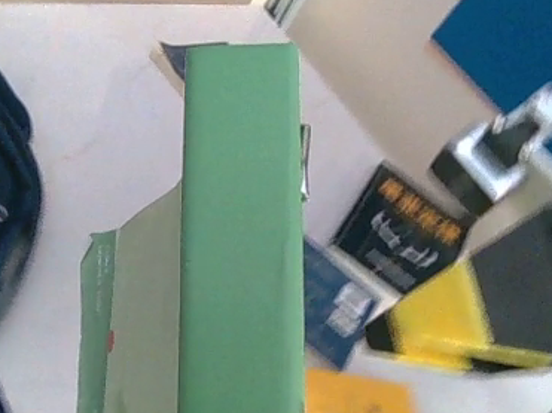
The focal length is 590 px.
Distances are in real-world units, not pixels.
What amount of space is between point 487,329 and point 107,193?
417 mm

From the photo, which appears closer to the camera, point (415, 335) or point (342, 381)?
point (415, 335)

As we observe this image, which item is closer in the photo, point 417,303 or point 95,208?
point 417,303

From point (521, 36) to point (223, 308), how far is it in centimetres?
78.8

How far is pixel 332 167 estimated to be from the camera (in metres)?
0.764

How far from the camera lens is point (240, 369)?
0.245 ft

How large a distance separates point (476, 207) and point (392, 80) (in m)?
0.607

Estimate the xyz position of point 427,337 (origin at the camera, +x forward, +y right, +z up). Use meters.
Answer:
(0.237, 0.061, -0.053)

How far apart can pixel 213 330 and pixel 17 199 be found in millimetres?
424

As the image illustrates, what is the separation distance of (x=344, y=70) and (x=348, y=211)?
0.315 metres

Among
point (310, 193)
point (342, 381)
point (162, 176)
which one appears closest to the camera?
point (342, 381)

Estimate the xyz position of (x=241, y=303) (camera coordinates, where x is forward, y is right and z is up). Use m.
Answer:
(0.077, -0.005, -0.013)

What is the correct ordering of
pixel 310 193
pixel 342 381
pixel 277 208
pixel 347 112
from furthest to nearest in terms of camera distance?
pixel 347 112 > pixel 310 193 > pixel 342 381 > pixel 277 208

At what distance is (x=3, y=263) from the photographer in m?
0.425

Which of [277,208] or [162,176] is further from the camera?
[162,176]

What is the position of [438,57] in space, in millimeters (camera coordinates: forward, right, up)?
(843, 222, 205)

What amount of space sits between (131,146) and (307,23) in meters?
0.476

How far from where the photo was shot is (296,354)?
0.076 meters

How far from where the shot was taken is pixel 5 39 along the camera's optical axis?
0.623m

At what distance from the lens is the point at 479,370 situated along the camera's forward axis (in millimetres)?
335

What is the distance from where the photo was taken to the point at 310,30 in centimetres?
97.7

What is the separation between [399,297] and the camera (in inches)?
25.57

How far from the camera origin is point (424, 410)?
58.1cm
